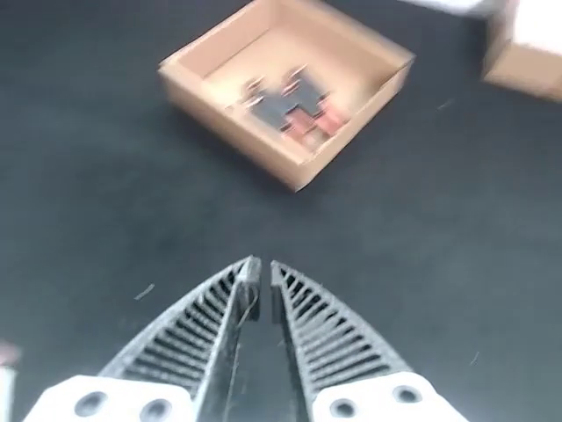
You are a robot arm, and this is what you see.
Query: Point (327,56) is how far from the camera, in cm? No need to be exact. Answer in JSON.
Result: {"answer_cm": 41}
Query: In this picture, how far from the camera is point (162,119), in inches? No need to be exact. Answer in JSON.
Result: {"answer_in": 15}
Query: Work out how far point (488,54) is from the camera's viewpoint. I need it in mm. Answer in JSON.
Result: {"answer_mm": 424}
